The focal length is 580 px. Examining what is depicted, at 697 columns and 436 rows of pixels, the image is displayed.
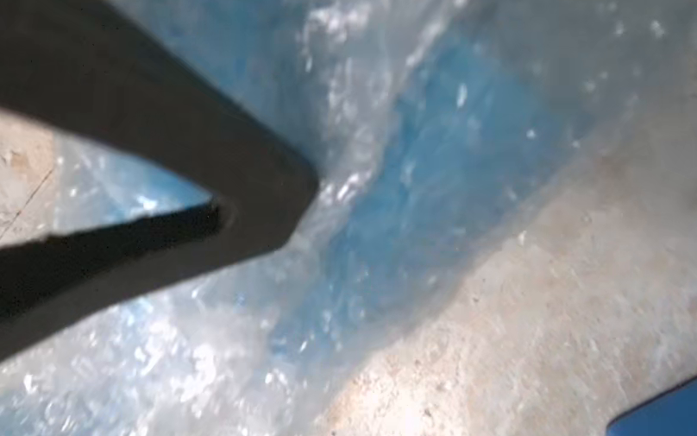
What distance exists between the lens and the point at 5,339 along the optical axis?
0.228 ft

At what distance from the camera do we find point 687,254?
170 millimetres

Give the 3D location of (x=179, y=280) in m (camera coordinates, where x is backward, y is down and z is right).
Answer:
(-0.092, 0.009, -0.028)

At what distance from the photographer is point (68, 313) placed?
77 mm

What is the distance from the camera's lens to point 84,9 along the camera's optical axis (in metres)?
0.057

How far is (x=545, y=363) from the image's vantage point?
0.182 metres

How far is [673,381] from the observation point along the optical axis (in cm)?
17.8

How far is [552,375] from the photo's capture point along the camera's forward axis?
0.182m

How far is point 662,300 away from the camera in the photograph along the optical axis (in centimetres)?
17.4

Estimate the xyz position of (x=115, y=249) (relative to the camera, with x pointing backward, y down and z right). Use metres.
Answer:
(-0.081, 0.004, -0.035)

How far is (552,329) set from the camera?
7.06 inches

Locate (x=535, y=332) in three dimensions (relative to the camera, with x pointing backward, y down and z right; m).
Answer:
(-0.180, 0.032, 0.050)
